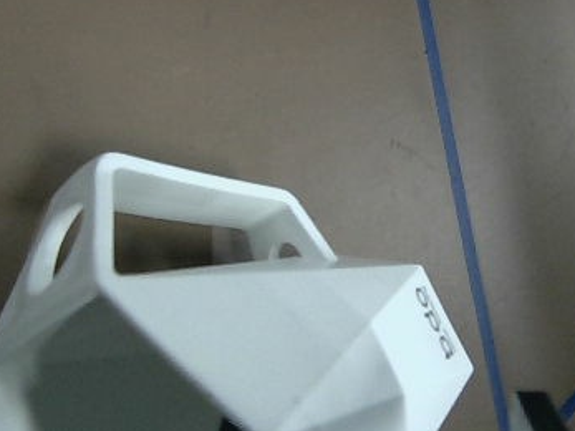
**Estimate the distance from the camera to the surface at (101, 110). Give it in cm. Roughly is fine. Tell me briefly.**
Estimated at 21 centimeters.

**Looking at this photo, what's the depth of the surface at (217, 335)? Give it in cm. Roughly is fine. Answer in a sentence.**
I'd estimate 15 centimeters.

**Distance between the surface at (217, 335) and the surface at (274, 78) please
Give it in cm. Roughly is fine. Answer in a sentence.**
The distance is about 12 centimeters.

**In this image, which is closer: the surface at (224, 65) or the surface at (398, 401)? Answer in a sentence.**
The surface at (398, 401) is closest.

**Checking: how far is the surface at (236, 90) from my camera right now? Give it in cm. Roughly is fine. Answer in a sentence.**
That's 24 centimeters.

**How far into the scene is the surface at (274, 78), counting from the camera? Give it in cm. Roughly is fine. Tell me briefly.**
26 centimeters or so.

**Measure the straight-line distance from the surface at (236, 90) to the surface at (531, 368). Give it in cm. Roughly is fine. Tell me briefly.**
roughly 23 centimeters

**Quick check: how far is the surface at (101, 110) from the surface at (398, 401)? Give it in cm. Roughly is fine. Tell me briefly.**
Roughly 11 centimeters.

